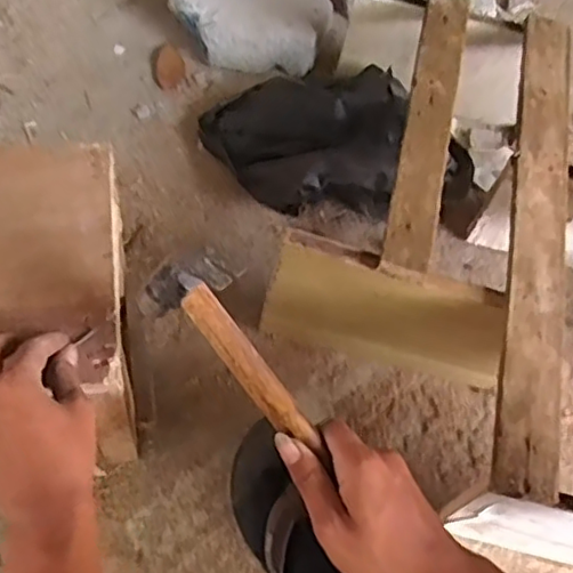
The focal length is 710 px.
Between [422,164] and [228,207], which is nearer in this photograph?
[422,164]

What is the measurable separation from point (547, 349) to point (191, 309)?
1.083 feet

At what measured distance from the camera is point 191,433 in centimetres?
71.3

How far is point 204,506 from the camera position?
0.68 m

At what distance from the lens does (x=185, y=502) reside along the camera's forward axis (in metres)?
0.68

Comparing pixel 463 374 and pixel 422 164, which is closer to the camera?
pixel 422 164

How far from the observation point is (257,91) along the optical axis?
34.17 inches

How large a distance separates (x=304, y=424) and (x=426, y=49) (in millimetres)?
489

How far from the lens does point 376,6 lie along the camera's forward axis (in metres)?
0.84

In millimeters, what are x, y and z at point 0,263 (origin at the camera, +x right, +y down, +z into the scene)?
(-222, -18, 542)

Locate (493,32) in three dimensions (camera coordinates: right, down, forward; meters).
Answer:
(0.242, -0.297, 0.849)

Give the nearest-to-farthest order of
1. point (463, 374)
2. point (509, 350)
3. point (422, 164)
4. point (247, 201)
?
point (509, 350)
point (422, 164)
point (463, 374)
point (247, 201)

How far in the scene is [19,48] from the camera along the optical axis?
93.2 cm

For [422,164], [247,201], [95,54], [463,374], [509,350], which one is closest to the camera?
[509,350]

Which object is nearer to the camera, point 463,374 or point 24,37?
point 463,374

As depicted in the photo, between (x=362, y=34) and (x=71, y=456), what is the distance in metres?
0.65

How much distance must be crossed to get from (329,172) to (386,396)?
246mm

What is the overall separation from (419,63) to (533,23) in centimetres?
16.1

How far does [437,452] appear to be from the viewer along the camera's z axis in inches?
28.94

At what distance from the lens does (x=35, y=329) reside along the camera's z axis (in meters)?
0.52

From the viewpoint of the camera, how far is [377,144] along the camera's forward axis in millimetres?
768

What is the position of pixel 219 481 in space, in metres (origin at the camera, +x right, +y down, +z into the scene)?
(-0.066, 0.191, 0.690)

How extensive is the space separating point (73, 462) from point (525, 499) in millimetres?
353
